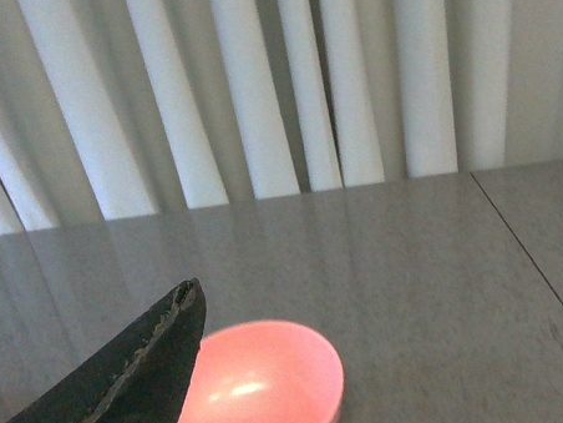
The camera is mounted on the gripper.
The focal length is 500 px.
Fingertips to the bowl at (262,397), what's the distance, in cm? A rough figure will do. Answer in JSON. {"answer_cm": 33}
